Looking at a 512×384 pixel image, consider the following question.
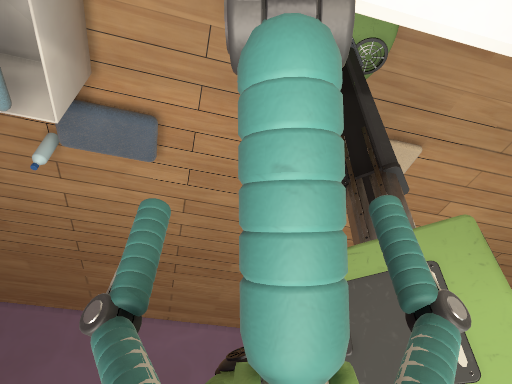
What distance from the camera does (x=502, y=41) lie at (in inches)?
20.89

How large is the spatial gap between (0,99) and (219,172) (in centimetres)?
111.0

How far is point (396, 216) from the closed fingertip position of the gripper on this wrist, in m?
0.06

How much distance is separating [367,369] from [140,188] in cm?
195.2

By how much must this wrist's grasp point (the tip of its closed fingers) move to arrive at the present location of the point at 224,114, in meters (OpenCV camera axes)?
(-0.163, -0.374, 1.580)

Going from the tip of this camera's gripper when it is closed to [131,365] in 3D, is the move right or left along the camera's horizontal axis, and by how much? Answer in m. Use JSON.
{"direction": "left", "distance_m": 0.040}

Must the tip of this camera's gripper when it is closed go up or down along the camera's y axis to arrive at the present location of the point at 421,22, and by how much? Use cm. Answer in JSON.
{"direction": "up", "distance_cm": 24.0}

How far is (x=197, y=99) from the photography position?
1.65 meters

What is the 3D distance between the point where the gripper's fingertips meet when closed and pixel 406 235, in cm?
6.1

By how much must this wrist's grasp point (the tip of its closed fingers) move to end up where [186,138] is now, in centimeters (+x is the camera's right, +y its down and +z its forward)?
(-37.8, -27.2, 169.7)

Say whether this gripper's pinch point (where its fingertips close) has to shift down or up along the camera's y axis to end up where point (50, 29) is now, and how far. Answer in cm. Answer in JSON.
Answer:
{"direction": "up", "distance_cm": 51.8}

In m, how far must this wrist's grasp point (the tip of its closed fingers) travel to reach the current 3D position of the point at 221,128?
1.69

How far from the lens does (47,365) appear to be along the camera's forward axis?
3139 millimetres

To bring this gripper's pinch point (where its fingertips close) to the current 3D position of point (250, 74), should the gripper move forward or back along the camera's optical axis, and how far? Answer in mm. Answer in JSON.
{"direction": "back", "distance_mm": 89}

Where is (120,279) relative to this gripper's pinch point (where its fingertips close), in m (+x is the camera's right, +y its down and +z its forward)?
(-0.053, 0.045, -0.011)

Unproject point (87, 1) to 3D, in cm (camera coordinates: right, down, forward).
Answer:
(-65.9, -74.5, 133.2)

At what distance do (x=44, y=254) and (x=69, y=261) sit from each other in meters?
0.19

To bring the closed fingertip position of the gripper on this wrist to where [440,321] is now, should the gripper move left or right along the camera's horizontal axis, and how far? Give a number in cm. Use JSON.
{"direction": "right", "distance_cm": 5.3}

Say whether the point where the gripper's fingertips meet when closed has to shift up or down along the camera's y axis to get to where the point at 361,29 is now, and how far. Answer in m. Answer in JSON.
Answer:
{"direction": "up", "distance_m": 0.539}

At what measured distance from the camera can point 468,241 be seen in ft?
1.33
